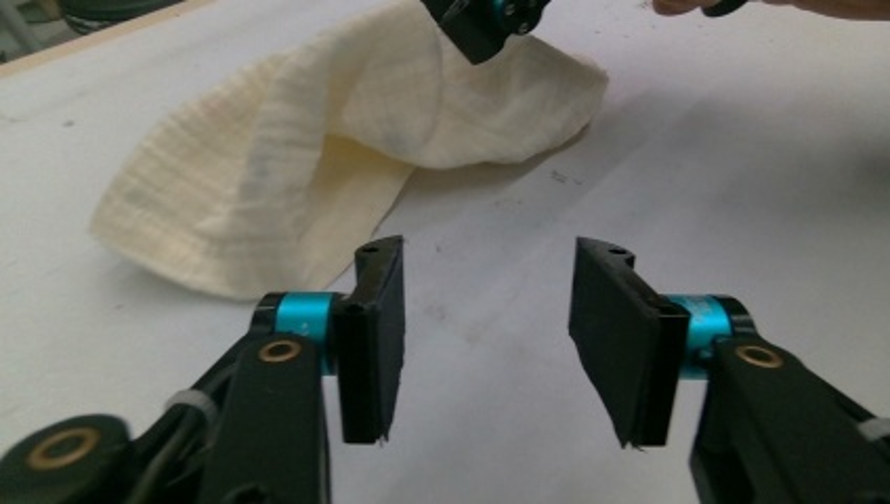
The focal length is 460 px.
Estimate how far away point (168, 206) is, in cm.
19.1
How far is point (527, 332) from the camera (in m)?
0.169
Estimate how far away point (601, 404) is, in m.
0.150
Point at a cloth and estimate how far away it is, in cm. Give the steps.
Position in the image: (305, 158)
Opposite edges: (287, 50), (385, 214)
Span in the image = sqrt((385 - 287)^2 + (214 - 50)^2) = 191 px
Real span: about 7.9 cm
Distance = focal length * real span / span in the image = 460 * 7.9 / 191 = 19.0 cm
